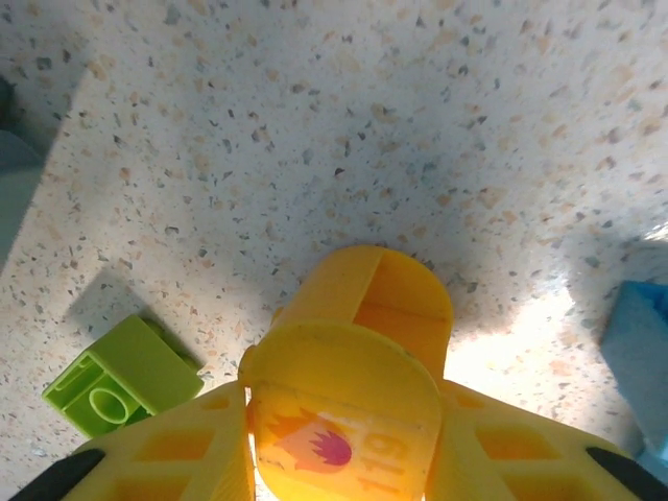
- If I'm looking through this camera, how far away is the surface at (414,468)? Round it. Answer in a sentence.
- I'd estimate 0.08 m.
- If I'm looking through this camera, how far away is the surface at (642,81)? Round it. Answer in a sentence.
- I'd estimate 0.07 m.
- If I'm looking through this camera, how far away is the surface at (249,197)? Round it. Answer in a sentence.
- I'd estimate 0.10 m.
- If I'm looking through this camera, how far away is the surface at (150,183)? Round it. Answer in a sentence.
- I'd estimate 0.11 m.
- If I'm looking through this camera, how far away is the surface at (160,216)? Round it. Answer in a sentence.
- I'd estimate 0.11 m.
